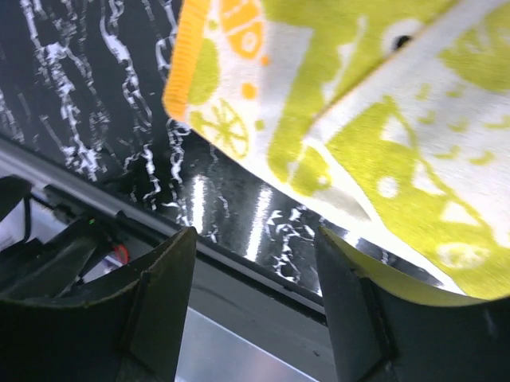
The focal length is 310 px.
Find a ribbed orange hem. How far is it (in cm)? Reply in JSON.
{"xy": [190, 11], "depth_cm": 20.5}
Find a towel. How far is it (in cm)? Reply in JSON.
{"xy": [365, 107], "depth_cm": 19.0}
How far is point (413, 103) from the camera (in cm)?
17.9
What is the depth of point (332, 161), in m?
0.22
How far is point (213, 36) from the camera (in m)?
0.21
